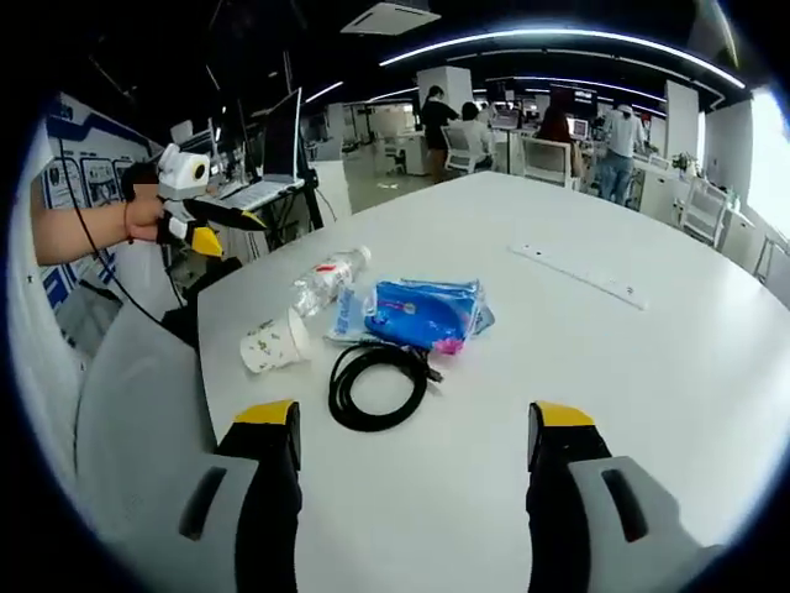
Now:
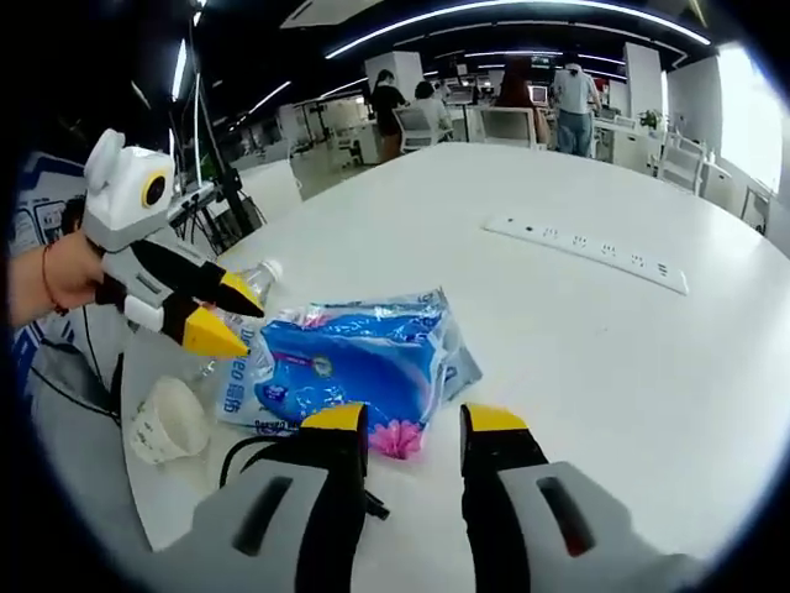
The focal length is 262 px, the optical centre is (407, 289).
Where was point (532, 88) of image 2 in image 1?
[573, 121]
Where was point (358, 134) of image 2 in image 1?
[405, 143]
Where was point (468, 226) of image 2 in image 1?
[498, 246]
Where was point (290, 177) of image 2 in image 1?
[342, 177]
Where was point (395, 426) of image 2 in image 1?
[449, 340]
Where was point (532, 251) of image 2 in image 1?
[540, 269]
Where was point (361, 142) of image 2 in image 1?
[406, 152]
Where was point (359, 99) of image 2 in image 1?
[407, 107]
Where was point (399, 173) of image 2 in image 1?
[449, 194]
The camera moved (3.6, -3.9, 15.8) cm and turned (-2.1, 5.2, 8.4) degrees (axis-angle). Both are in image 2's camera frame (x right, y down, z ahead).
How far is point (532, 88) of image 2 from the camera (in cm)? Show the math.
Match in image 1: (573, 121)
Lens distortion: too large to triangulate
Depth ~ 206.3 cm
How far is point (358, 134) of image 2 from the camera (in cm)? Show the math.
Match in image 1: (405, 143)
Lens distortion: too large to triangulate
Depth ~ 371.1 cm
